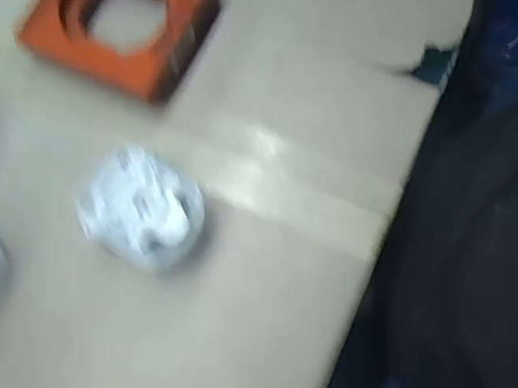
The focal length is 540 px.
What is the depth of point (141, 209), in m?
0.29
